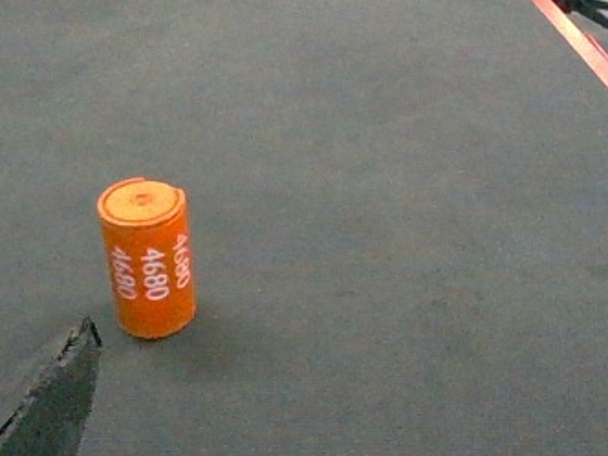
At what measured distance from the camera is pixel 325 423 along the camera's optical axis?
0.379 meters

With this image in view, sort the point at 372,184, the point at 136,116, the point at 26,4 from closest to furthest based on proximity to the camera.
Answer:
the point at 372,184 < the point at 136,116 < the point at 26,4

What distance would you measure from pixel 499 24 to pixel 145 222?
26.38 inches

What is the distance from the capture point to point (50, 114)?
669mm

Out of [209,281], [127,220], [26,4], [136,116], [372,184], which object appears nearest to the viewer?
[127,220]

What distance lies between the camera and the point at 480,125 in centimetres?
67.0

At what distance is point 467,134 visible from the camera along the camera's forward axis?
65.4cm

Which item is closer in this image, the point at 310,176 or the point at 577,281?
the point at 577,281

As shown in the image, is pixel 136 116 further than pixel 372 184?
Yes

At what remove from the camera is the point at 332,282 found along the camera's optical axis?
0.469m

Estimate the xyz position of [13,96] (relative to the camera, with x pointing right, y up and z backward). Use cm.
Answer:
(-27.8, 12.7, -69.9)

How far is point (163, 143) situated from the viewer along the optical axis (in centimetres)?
62.5

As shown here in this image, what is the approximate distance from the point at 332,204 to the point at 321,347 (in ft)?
0.504

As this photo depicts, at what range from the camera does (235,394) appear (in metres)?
0.392

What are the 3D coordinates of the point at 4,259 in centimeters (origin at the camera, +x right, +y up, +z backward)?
(-19.5, -2.0, -48.2)

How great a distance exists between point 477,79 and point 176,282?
474 millimetres

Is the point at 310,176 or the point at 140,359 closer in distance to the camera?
the point at 140,359

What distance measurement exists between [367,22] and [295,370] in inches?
23.75

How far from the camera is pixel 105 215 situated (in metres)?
0.383

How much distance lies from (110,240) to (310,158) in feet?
0.837

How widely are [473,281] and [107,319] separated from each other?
22.8 centimetres

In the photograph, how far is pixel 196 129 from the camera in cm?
65.1

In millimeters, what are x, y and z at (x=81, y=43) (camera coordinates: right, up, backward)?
(-252, 210, -824)
